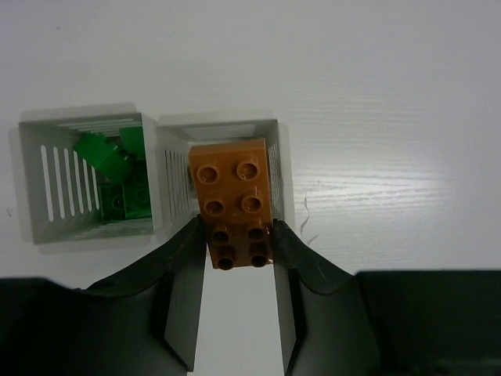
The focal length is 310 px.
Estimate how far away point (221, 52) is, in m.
0.283
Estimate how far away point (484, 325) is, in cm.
3.0
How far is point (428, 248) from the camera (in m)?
0.300
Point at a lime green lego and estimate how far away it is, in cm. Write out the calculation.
Location: (102, 153)
Edges: (95, 168), (114, 143)
Apparent span = √((114 - 95)² + (168 - 143)²) = 31 px
Physical span ≈ 2.3 cm
Distance = focal length · physical span / apparent span = 310 · 2.3 / 31 = 23.0 cm
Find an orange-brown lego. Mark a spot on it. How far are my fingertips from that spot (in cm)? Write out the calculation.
Where the fingertips would meet: pixel (239, 226), depth ≈ 14.9 cm
Orange-brown lego: pixel (228, 171), depth ≈ 12.7 cm
Ahead = object depth - fingertip depth = 12.7 - 14.9 = -2.2 cm
Right of the fingertips ≈ -0.3 cm
Down from the fingertips ≈ -2.5 cm
Straight-line distance = √(ahead² + right² + down²) = √((-2.2)² + (-0.3)² + (-2.5)²) = 3.3 cm
